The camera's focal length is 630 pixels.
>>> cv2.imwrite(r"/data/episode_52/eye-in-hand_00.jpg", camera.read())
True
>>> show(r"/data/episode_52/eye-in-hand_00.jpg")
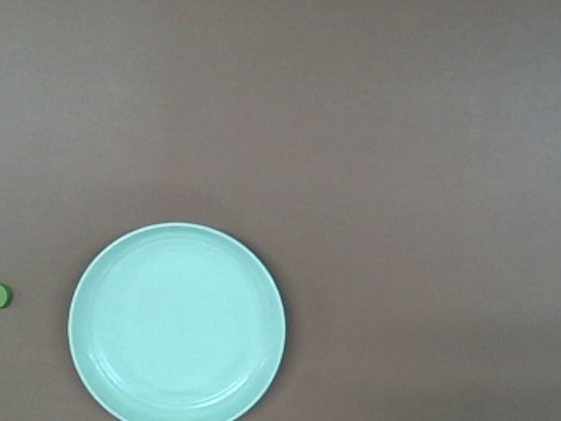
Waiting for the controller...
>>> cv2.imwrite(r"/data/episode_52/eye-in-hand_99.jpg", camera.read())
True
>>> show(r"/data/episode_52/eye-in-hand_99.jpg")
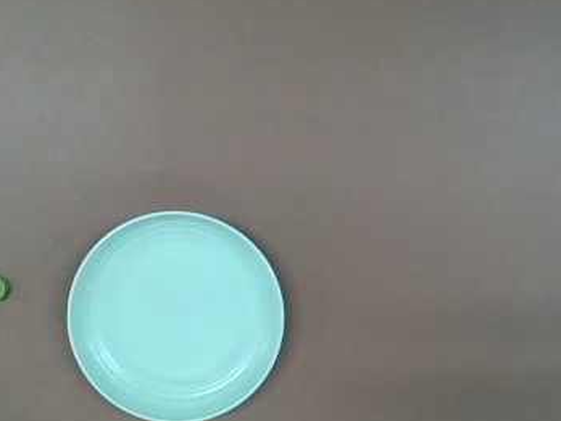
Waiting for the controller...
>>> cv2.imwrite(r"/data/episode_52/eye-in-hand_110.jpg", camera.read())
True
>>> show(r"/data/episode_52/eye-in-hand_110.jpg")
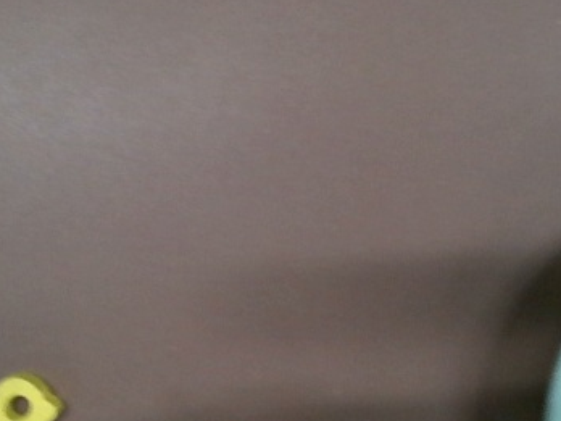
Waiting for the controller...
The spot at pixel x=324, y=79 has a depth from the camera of 0.240 metres.
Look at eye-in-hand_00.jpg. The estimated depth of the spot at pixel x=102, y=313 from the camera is 0.577 metres.
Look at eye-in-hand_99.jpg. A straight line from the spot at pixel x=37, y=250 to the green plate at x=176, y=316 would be 0.145 metres long.
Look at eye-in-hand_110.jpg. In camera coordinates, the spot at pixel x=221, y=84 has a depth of 0.241 metres.
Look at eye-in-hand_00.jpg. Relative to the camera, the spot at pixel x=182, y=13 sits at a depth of 0.578 metres.
